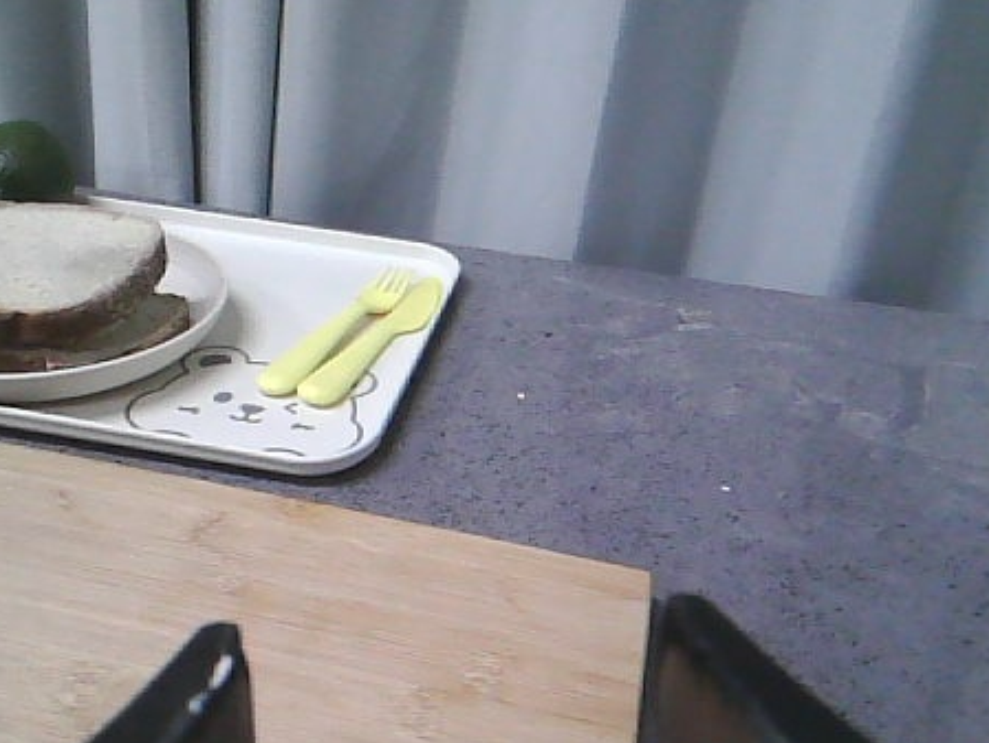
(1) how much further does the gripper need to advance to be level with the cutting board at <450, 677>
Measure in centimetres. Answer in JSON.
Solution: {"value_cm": 21.0}
